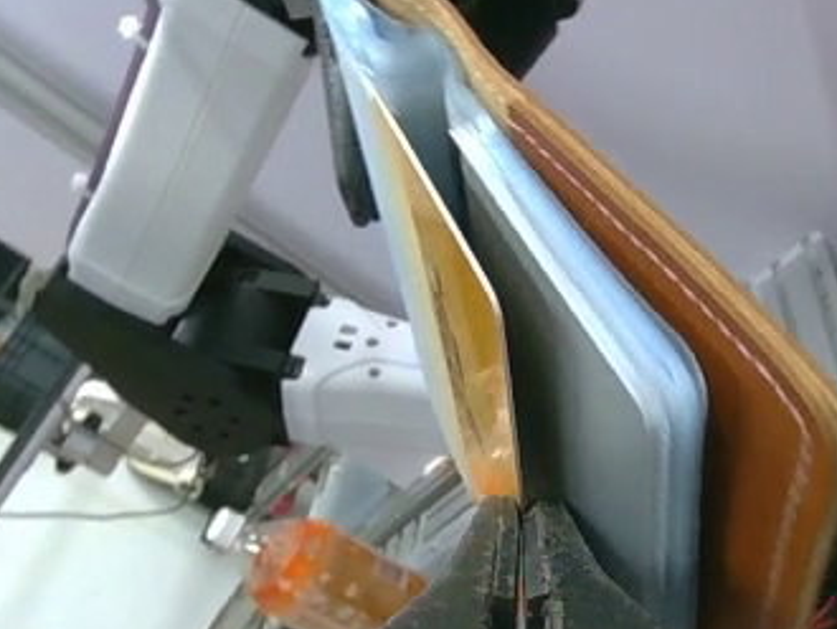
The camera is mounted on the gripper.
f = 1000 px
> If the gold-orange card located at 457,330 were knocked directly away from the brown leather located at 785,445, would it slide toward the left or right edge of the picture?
left
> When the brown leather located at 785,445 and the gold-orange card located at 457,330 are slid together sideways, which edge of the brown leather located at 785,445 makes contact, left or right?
left
